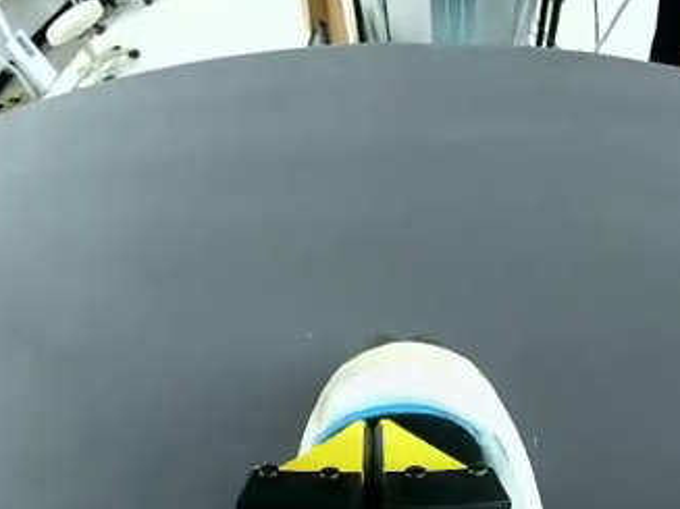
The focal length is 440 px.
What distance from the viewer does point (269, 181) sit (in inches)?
12.60

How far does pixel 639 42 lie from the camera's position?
1.562 metres

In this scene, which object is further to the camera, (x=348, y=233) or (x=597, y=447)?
(x=348, y=233)

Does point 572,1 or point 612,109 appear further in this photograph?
point 572,1

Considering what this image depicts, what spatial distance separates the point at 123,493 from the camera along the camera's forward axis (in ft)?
0.708

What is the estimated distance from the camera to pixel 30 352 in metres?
0.280

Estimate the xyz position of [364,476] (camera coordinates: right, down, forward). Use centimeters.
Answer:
(0.5, 4.7, 8.4)

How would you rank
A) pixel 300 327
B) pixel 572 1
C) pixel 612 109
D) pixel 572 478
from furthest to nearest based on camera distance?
pixel 572 1
pixel 612 109
pixel 300 327
pixel 572 478

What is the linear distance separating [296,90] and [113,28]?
2948mm

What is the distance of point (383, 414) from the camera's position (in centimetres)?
11.5

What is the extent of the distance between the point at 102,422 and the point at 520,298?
0.898 ft

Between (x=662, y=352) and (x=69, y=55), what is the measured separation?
3337 millimetres

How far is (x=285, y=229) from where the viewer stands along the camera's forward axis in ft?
0.964

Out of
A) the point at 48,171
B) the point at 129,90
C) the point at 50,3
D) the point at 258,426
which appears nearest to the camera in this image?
the point at 258,426

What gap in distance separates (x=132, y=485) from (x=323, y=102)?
0.322m

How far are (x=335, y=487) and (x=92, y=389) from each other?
0.810 feet

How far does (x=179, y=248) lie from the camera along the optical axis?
0.302 meters

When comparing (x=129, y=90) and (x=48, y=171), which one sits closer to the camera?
(x=48, y=171)

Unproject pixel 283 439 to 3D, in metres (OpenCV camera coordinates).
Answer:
(-0.032, 0.100, 0.222)

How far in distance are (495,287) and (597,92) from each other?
0.738 ft

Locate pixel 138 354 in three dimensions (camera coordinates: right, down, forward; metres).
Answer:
(-0.134, 0.065, 0.263)

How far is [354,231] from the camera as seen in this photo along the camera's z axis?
0.932 feet

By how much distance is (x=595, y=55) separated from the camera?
0.350m
